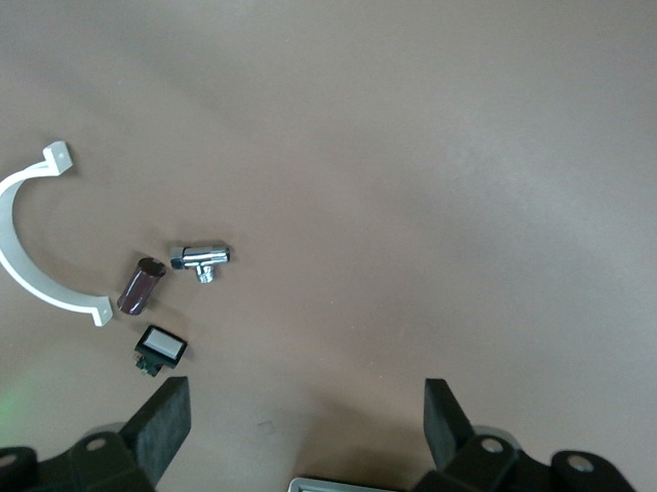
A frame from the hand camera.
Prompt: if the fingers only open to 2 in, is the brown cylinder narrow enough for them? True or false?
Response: true

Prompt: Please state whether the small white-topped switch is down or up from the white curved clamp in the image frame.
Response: down

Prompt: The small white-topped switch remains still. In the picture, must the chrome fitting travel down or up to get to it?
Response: down

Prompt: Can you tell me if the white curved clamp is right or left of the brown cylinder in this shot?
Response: left

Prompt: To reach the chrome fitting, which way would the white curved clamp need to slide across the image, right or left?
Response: right

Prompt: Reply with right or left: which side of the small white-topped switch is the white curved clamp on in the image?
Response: left

